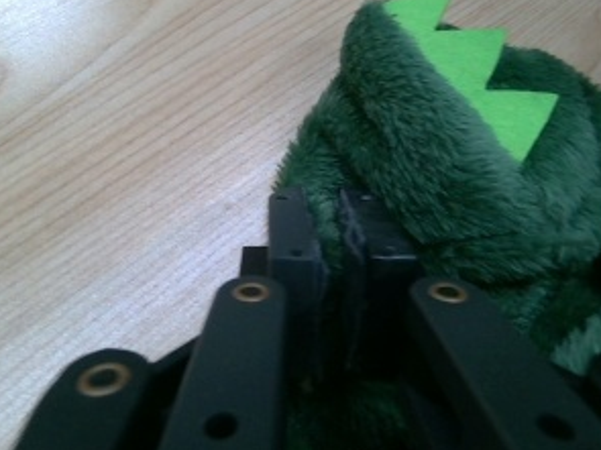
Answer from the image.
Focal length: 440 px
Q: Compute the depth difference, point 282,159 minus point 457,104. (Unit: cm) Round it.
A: ~4 centimetres
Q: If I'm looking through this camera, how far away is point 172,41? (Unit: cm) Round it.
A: ~13 centimetres
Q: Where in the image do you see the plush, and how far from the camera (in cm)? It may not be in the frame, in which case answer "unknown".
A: 457,157, 8 centimetres
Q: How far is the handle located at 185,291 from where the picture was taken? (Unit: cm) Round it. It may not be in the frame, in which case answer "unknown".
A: unknown
